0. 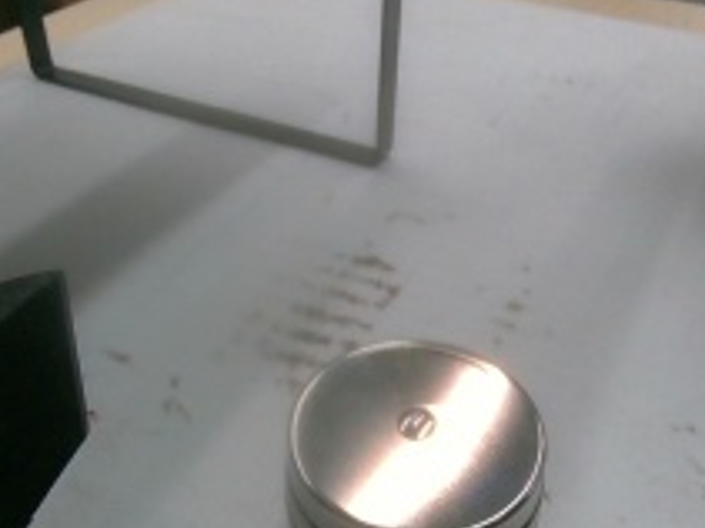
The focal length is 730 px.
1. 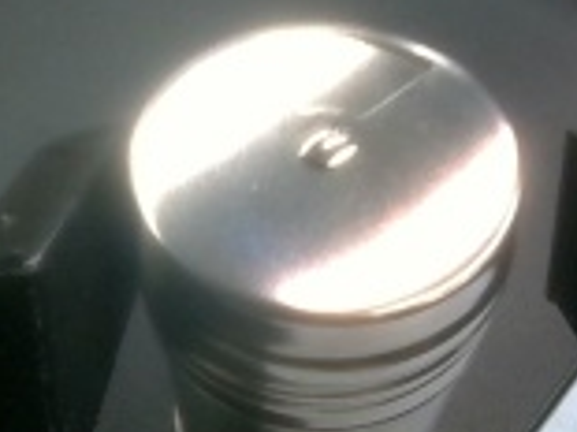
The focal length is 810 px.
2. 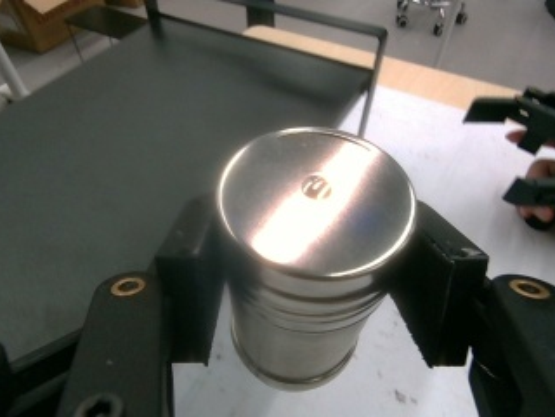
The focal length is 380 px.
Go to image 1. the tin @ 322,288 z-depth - 0.06 meters
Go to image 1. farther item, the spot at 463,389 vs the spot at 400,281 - The spot at 463,389
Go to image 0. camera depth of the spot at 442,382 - 0.12 meters
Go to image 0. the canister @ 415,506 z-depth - 0.10 meters
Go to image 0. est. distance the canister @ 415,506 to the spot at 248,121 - 0.28 meters
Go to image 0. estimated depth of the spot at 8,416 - 0.08 meters
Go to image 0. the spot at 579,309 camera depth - 0.25 meters
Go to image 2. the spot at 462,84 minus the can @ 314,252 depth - 0.51 meters
